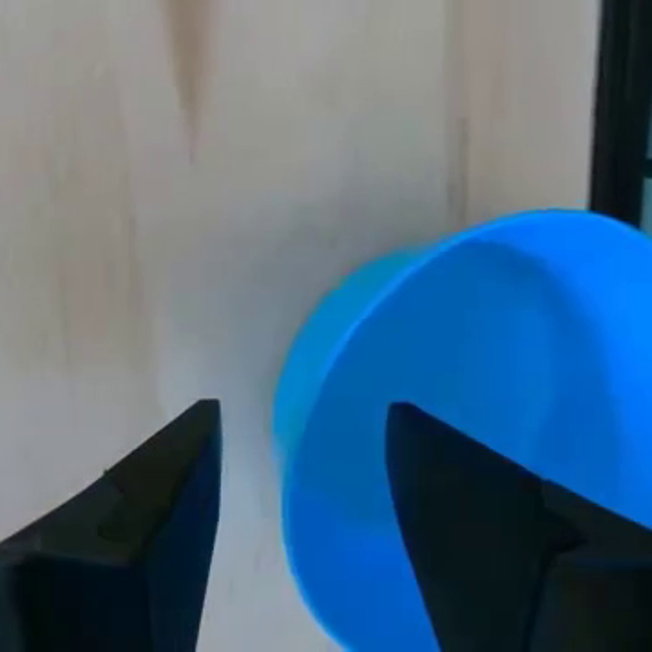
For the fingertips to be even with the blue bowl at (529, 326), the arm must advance 2.1 inches.
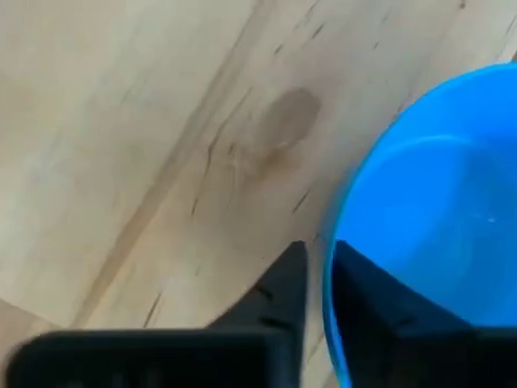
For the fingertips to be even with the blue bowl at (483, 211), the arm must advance 1.1 inches.
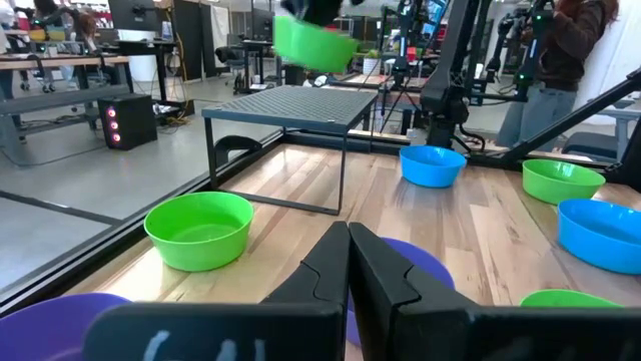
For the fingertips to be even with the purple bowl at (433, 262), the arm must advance 6.6 inches.
